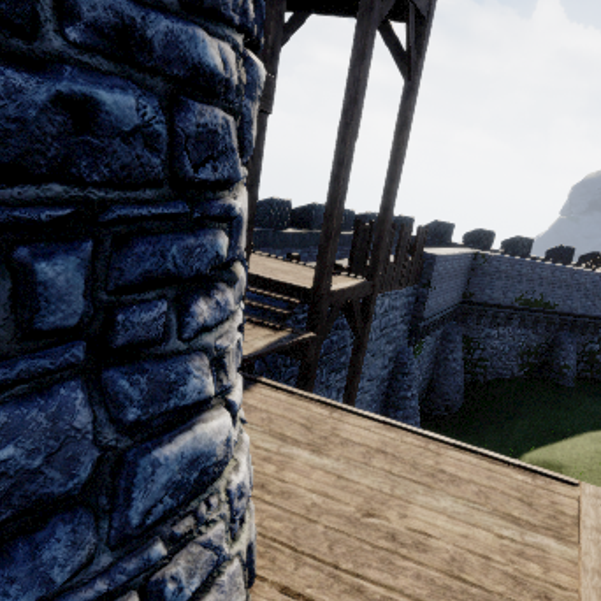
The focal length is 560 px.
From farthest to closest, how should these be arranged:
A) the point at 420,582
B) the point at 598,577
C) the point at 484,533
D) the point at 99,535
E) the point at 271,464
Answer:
the point at 271,464 > the point at 484,533 > the point at 598,577 > the point at 420,582 > the point at 99,535

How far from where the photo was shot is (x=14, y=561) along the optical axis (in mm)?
2073

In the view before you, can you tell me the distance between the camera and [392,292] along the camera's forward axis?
19.3m

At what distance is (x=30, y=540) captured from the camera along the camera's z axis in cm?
216

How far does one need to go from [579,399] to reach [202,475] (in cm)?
3172

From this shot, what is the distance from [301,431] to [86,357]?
3.75 meters

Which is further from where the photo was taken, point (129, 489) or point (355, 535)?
point (355, 535)

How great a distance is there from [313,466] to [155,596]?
277 cm

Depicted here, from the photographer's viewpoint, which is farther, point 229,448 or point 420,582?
point 420,582

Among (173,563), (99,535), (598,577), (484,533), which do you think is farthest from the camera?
(484,533)

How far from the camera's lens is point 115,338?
245 cm

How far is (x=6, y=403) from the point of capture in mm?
2044

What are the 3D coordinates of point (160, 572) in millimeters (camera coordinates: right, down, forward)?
(-656, 1293, 2566)

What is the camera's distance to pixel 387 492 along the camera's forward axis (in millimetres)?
4832

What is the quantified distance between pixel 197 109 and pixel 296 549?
2.92 m

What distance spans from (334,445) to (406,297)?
1601cm

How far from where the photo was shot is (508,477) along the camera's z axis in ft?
18.0

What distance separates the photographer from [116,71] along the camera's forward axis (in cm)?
218

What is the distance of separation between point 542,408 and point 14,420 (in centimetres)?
2987

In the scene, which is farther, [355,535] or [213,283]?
[355,535]

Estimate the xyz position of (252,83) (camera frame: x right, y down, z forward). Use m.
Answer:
(-0.22, -1.03, 2.96)

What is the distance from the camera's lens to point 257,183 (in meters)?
8.86

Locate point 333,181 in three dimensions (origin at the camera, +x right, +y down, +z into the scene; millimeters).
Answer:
(640, -2039, 10501)
